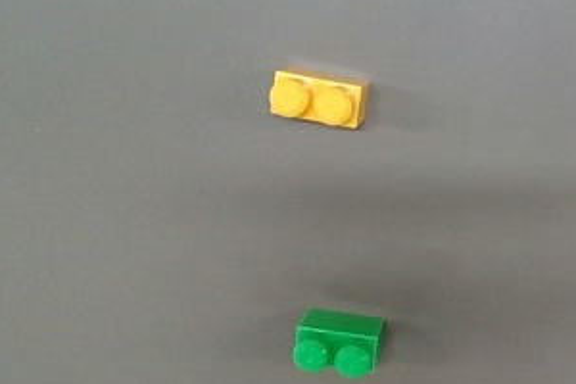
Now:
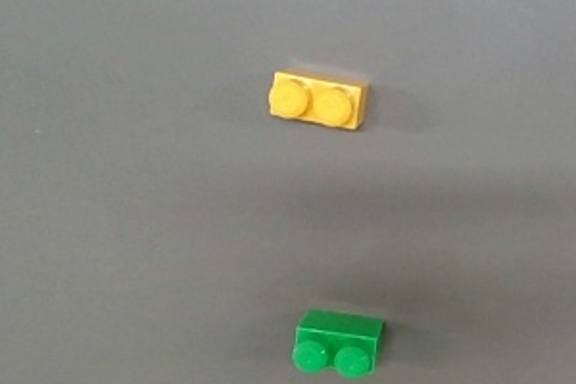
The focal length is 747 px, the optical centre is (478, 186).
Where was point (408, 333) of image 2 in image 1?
[409, 332]
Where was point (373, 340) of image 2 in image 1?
[374, 340]
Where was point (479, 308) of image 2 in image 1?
[479, 307]
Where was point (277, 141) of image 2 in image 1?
[278, 140]
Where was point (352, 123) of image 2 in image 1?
[353, 122]
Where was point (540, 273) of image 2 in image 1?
[541, 272]
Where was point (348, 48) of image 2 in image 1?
[349, 47]
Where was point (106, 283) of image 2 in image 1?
[106, 282]
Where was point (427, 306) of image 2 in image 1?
[427, 305]
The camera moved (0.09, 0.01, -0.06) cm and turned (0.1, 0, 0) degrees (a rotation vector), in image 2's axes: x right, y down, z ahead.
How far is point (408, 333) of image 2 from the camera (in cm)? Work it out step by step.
Match in image 1: (409, 332)
Lens distortion: small
Corrected for the turn = (409, 332) rotated by (-0.1, 0, 0) degrees = (409, 333)
Shift in x = 409 - 408 = 1 px, too small to triangulate
Estimated depth ≈ 61.6 cm
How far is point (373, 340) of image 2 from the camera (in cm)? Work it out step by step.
Match in image 1: (374, 340)
Lens distortion: small
Corrected for the turn = (374, 340) rotated by (-0.1, 0, 0) degrees = (374, 341)
Shift in x = 374 - 373 = 1 px, too small to triangulate
Estimated depth ≈ 57.9 cm
